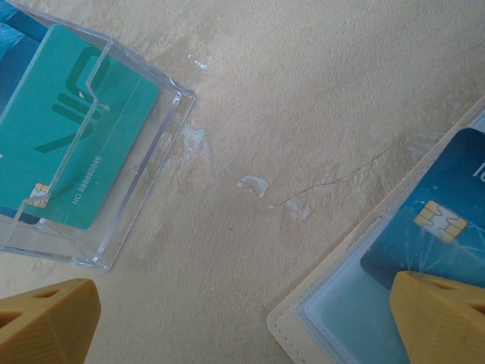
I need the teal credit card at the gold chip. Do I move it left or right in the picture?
right
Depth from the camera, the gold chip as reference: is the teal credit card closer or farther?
farther
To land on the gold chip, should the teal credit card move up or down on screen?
down
